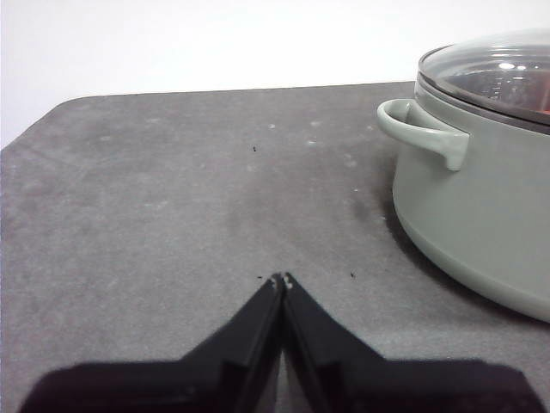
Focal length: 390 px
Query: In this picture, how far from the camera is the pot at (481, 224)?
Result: Approx. 24.7 centimeters.
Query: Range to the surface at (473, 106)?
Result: Approx. 23.2 centimeters.
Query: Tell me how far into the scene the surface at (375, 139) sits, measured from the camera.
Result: Approx. 54.2 centimeters.
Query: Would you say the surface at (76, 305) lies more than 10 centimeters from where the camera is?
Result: Yes.
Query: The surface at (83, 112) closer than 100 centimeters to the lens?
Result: Yes.
